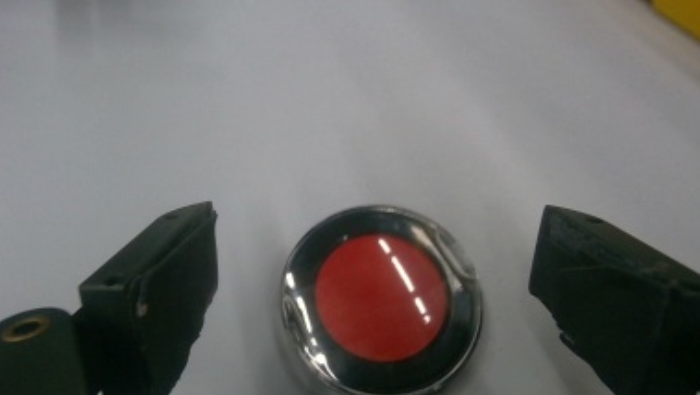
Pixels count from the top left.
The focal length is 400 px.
1. I need to know which of the surface at [425, 213] and the surface at [407, 386] is farther from the camera.
Out of the surface at [425, 213] and the surface at [407, 386], the one further from the camera is the surface at [425, 213].
2. quick check: the surface at [627, 185] or the surface at [172, 43] closer to cam?
The nearer to the camera, of the surface at [627, 185] and the surface at [172, 43], is the surface at [627, 185].
3. What's the range from the camera to the surface at [217, 355]?
The surface at [217, 355] lies at roughly 119 mm from the camera.
4. The surface at [187, 192] further away than the surface at [248, 287]? True or false?
True
5. What distance separates the surface at [425, 213] from the surface at [407, 386]?
The surface at [425, 213] and the surface at [407, 386] are 62 mm apart.
6. Please give distance of the surface at [627, 185] from the surface at [187, 192].
The distance separating the surface at [627, 185] and the surface at [187, 192] is roughly 169 mm.
